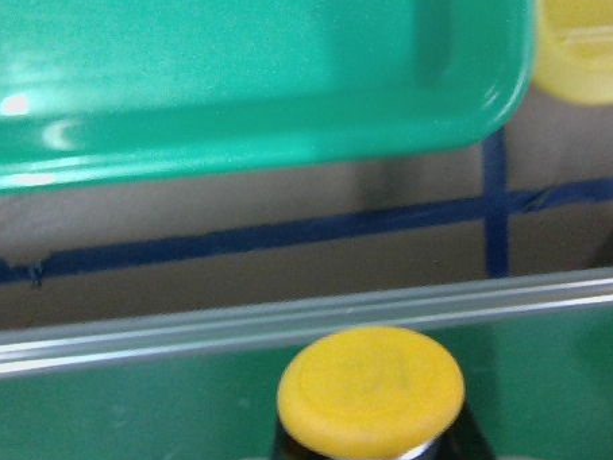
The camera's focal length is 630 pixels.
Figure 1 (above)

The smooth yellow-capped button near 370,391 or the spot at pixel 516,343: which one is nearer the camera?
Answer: The smooth yellow-capped button near 370,391.
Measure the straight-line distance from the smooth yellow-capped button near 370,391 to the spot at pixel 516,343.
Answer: 8.3 cm.
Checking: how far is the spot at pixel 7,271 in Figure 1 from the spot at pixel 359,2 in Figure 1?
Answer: 17.2 cm.
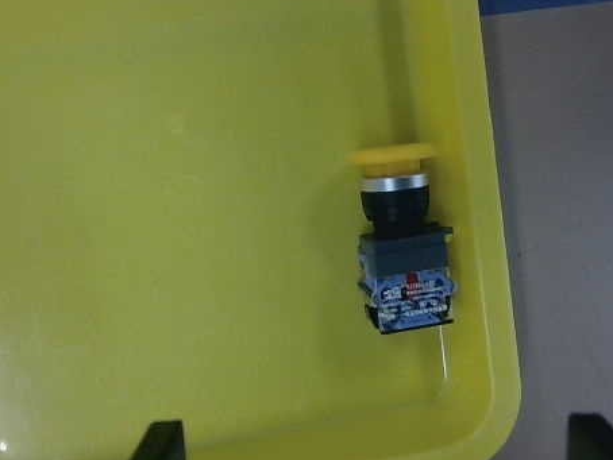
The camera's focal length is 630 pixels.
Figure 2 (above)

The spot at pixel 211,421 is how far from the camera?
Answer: 28.4 cm.
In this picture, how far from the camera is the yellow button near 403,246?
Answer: 25.8 cm.
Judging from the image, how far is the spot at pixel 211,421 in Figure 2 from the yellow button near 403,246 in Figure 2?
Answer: 11.6 cm.
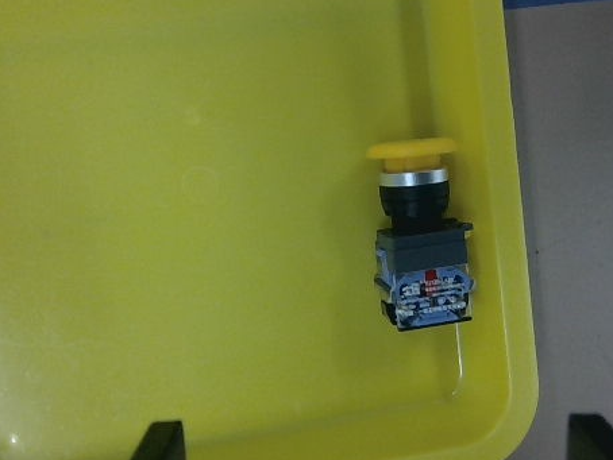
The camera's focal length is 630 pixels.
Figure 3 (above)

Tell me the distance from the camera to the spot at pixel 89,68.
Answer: 26.1 cm.
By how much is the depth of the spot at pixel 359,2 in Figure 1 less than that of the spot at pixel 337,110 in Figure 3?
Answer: 4.3 cm.
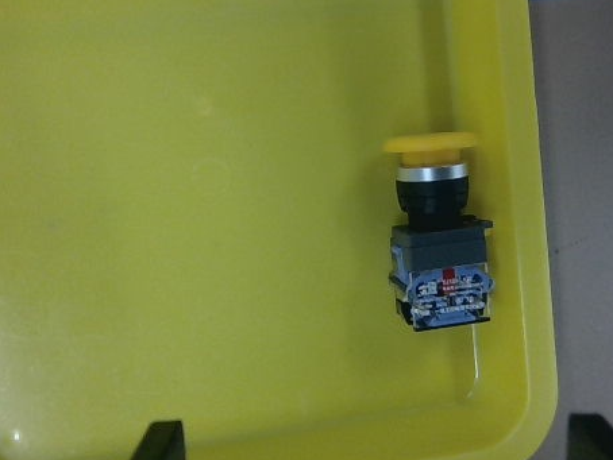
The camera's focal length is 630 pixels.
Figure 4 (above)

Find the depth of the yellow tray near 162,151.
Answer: 25.9 cm.
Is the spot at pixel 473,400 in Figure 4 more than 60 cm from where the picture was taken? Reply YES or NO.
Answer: NO.
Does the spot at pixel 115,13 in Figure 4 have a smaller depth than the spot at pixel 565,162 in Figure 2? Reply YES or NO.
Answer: YES.
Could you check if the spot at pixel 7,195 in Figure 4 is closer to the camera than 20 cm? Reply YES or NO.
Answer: NO.
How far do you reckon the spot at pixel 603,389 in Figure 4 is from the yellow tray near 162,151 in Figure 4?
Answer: 22.6 cm.
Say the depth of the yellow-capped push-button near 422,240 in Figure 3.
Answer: 25.4 cm.
